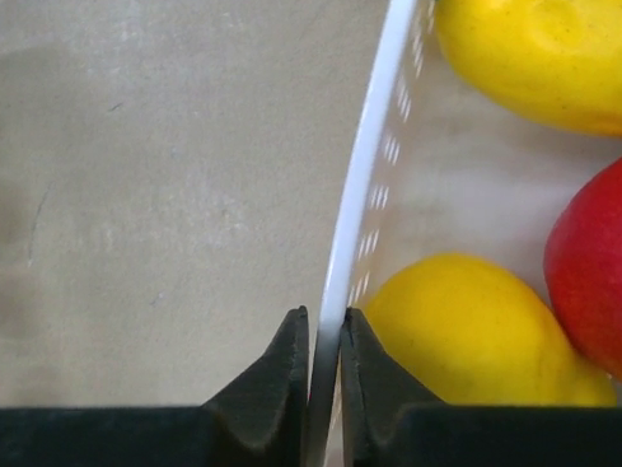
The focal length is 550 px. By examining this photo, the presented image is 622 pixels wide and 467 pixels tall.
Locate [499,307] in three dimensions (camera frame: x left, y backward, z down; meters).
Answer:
(-0.051, -0.147, 0.020)

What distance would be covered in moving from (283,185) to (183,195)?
4.0 cm

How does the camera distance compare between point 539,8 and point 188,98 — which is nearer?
point 539,8

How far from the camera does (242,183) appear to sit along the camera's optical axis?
215mm

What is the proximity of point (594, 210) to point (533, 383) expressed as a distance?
1.88 inches

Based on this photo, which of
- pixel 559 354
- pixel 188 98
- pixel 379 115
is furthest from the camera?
pixel 188 98

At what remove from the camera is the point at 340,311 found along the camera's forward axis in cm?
12.8

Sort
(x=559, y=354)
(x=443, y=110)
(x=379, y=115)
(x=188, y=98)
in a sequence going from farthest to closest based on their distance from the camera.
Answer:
1. (x=188, y=98)
2. (x=443, y=110)
3. (x=559, y=354)
4. (x=379, y=115)

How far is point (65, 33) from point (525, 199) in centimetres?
18.5

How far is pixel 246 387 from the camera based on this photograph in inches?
3.66

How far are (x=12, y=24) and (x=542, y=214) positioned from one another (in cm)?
21.4

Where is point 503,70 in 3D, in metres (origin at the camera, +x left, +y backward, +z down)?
(-0.050, -0.142, -0.042)

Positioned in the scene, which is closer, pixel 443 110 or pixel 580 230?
pixel 580 230

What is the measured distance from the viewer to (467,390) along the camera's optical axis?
138 mm

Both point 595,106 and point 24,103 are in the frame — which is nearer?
point 595,106

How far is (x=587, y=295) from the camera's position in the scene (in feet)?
0.46

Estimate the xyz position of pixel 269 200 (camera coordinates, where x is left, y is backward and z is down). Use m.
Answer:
(0.016, -0.214, -0.013)

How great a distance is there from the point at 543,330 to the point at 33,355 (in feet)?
0.65

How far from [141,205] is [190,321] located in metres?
0.05

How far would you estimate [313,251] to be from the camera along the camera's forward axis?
8.37 inches

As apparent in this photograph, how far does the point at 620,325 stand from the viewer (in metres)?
0.13

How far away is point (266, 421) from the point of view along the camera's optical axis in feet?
0.25

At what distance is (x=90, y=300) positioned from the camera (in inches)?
8.93
